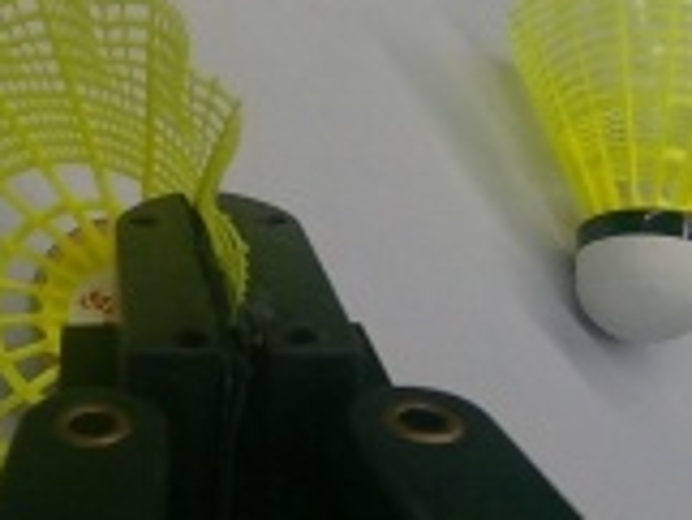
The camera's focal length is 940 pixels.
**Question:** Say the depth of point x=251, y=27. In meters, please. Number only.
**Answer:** 0.214

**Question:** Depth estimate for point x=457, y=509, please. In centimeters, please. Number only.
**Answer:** 6.5

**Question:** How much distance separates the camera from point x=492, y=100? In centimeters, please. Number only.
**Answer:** 24.8

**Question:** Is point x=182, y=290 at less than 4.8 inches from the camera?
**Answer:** Yes

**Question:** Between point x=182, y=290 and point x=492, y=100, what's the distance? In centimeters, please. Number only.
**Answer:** 17.4

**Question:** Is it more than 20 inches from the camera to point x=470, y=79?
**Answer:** No

